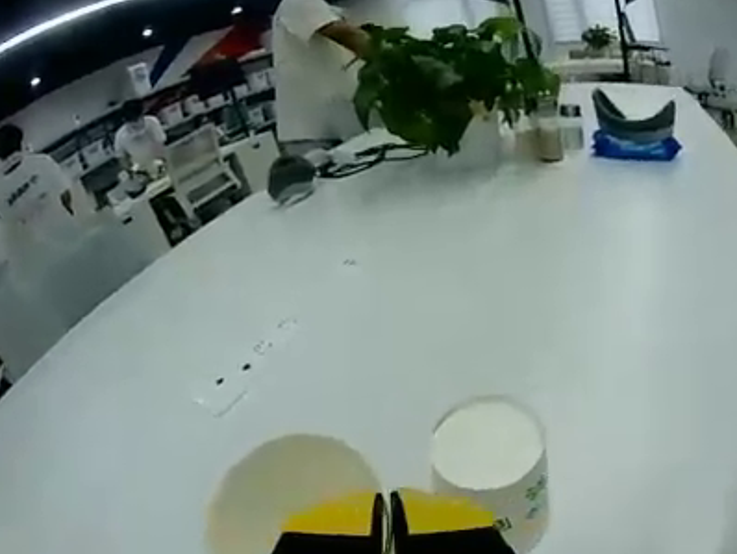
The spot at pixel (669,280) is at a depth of 0.3 meters.
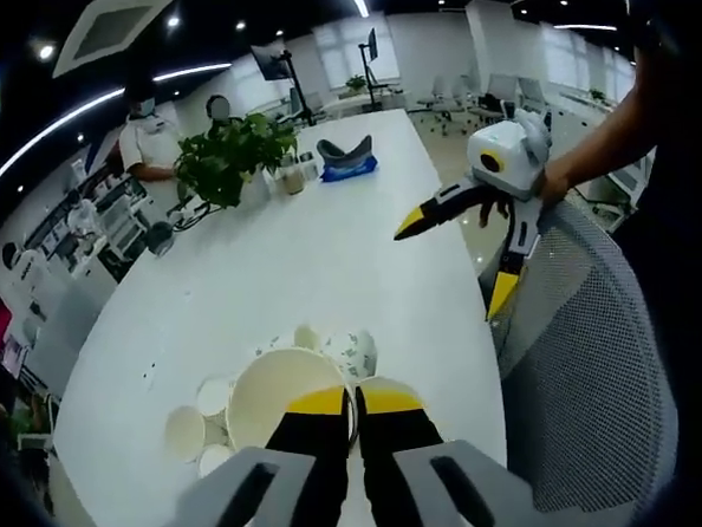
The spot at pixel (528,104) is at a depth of 1.9 meters.
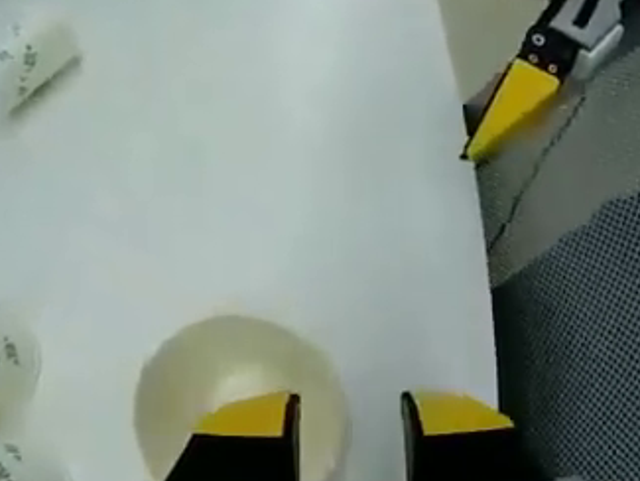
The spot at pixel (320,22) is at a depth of 0.3 meters.
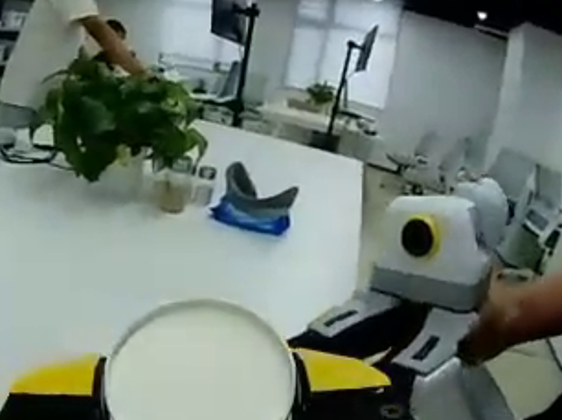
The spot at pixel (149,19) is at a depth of 5.5 meters.
